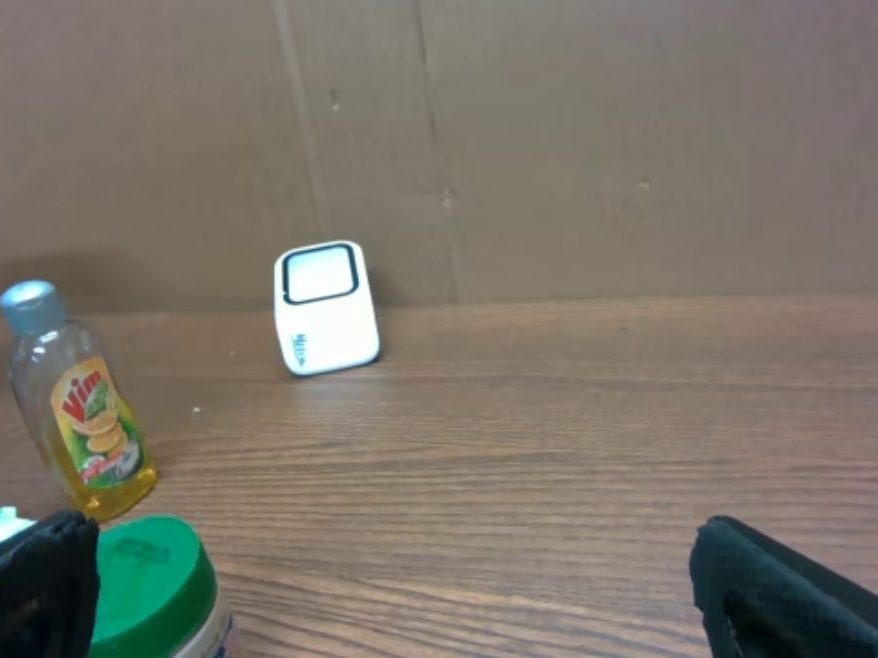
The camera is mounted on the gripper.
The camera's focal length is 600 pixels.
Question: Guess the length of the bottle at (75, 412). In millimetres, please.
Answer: 164 millimetres

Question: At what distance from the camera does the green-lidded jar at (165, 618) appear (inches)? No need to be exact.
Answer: 9 inches

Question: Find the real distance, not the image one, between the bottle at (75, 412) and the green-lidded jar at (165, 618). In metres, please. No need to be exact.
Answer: 0.20 metres

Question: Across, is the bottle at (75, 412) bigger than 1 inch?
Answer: yes

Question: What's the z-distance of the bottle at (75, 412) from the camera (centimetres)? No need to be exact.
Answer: 38 centimetres

